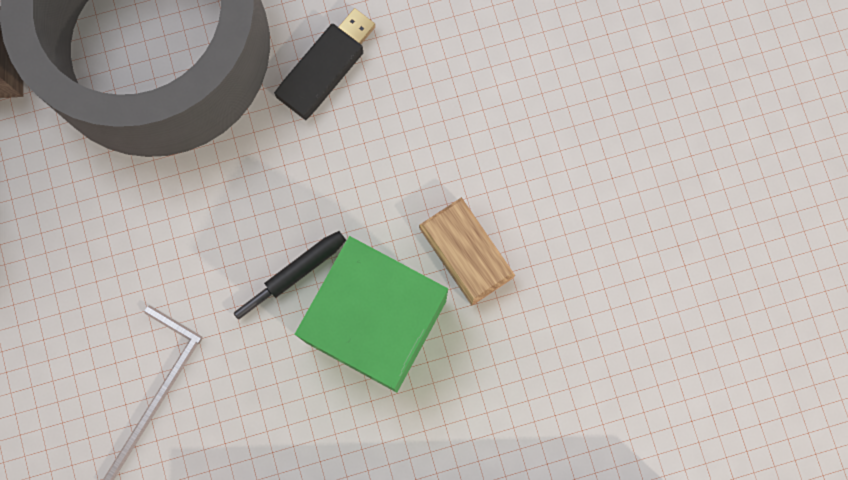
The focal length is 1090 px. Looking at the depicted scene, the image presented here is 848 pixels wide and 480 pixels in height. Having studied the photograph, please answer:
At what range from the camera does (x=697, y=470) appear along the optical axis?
453 mm

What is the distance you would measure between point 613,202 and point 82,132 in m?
0.23

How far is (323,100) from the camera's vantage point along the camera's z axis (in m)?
0.48

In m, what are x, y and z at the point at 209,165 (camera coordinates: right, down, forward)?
(-0.094, -0.033, 0.476)

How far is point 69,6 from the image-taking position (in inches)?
18.73

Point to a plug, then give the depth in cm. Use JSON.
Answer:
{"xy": [295, 271], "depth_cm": 45.9}

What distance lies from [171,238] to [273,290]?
52mm

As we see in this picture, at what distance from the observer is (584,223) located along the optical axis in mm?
471

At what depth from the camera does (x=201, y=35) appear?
0.49 meters

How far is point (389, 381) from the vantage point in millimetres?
416

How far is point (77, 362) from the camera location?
1.512 ft

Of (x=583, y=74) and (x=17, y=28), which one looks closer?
(x=17, y=28)

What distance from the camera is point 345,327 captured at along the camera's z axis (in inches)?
16.50

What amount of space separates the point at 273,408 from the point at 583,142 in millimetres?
177

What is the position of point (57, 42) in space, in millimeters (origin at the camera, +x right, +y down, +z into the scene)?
(-157, -85, 467)

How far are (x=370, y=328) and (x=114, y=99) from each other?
13.7cm

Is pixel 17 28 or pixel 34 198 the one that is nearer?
pixel 17 28
